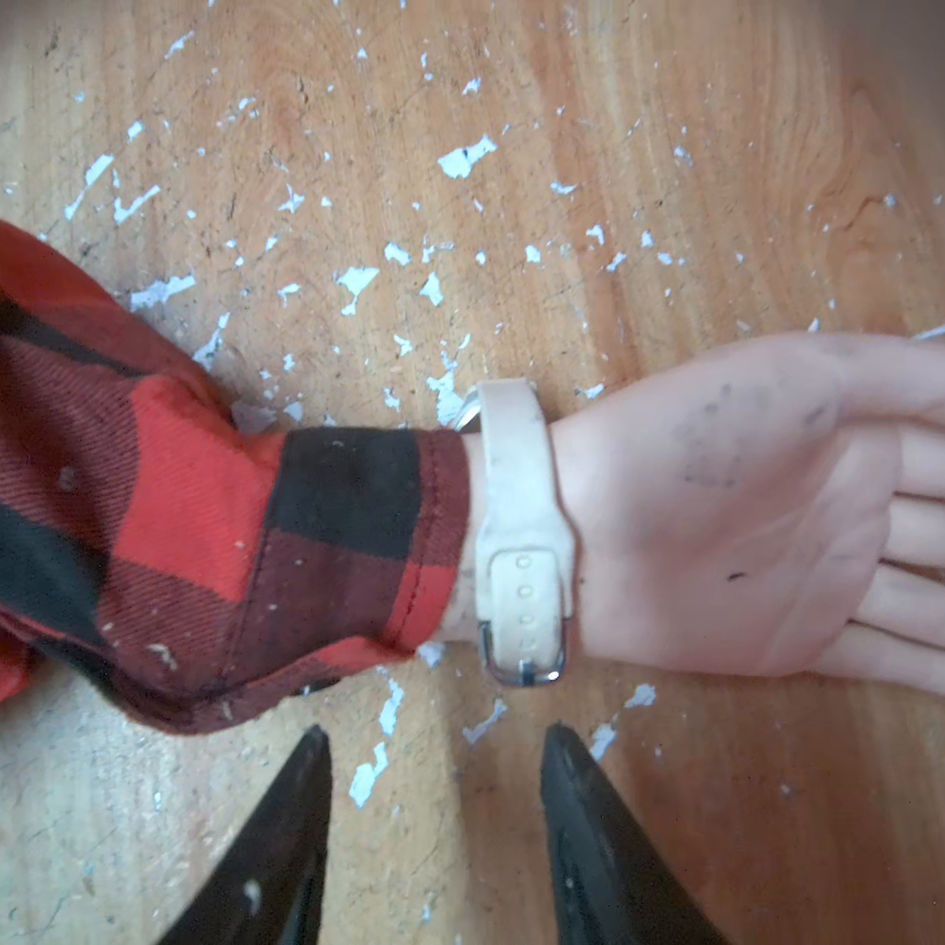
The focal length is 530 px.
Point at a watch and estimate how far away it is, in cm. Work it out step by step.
Position in the image: (523, 542)
Endpoints: (475, 537), (569, 526)
Size in the image = sqrt((569 - 475)^2 + (537 - 526)^2) = 95 px
Actual size: about 2.1 cm
Distance from the camera = focal length * actual size / size in the image = 530 * 2.1 / 95 = 11.7 cm
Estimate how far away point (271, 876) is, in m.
0.065
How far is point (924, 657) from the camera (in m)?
0.153
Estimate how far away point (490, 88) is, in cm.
18.0
